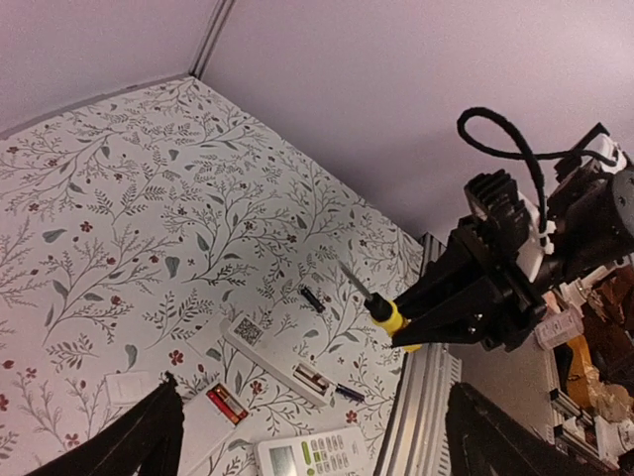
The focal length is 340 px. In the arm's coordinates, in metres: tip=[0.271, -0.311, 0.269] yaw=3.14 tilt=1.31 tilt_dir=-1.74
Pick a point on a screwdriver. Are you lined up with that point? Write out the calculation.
Screwdriver: pixel (386, 314)
Where the gripper would land if it went straight down: (173, 464)
Error right in the image ≈ 0.077 m
Error up in the image ≈ 0.081 m
Image right, in the arm's axes = (cos(yaw), sin(yaw)) = (cos(3.14), sin(3.14)) = (-1.000, 0.002)
Image up, in the arm's axes = (-sin(yaw), cos(yaw)) = (-0.002, -1.000)
Move = error right × image right + error up × image up = 0.077 × (-1.000, 0.002) + 0.081 × (-0.002, -1.000) = (-0.077, -0.081) m
Target = tip + move = (0.271, -0.311) + (-0.077, -0.081) = (0.194, -0.392) m
Length of the move = √((-0.077)² + (-0.081)²) = 0.112 m
Lined up (within 0.02 m)? 0.112 ≥ 0.02, so no
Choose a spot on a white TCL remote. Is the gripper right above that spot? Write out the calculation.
White TCL remote: pixel (338, 451)
Where the gripper would land if it went straight down: (173, 464)
Error right in the image ≈ 0.176 m
Error up in the image ≈ 0.037 m
Image right, in the arm's axes = (cos(yaw), sin(yaw)) = (cos(3.14), sin(3.14)) = (-1.000, 0.002)
Image up, in the arm's axes = (-sin(yaw), cos(yaw)) = (-0.002, -1.000)
Move = error right × image right + error up × image up = 0.176 × (-1.000, 0.002) + 0.037 × (-0.002, -1.000) = (-0.176, -0.037) m
Target = tip + move = (0.271, -0.311) + (-0.176, -0.037) = (0.095, -0.348) m
Length of the move = √((-0.176)² + (-0.037)²) = 0.180 m
Lined up (within 0.02 m)? 0.180 ≥ 0.02, so no
